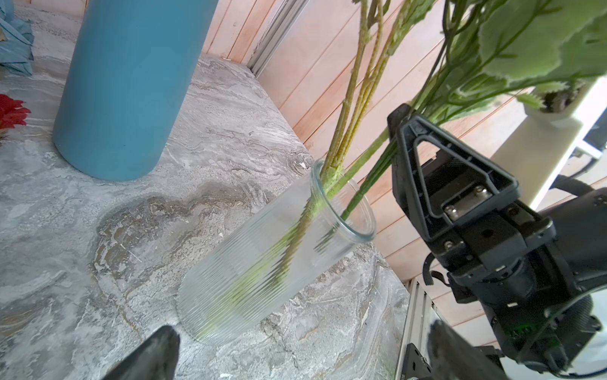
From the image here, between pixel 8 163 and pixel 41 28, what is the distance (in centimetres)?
21.7

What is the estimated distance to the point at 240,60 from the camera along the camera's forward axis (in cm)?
73.4

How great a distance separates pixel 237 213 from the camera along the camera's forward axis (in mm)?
384

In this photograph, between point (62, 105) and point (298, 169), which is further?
point (298, 169)

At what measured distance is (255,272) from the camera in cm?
21.2

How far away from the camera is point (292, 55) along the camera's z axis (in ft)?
2.379

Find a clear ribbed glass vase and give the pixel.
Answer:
(271, 255)

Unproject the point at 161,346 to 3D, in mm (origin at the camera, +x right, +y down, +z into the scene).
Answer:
(-47, 48, 83)

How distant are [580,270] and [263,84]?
771 mm

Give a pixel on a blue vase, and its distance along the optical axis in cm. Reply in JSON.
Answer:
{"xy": [134, 69], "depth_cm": 20.4}

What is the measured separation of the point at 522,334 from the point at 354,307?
0.864 feet

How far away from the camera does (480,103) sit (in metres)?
0.138

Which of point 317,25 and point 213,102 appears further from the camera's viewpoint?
point 317,25

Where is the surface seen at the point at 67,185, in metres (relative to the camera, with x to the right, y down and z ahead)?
(-0.234, -0.004, 0.251)

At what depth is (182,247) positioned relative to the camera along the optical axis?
0.972ft

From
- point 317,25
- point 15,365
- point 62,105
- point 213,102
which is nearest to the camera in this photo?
point 15,365

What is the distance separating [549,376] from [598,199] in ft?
0.739

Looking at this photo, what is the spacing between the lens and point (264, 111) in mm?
627

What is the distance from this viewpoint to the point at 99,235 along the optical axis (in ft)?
0.805
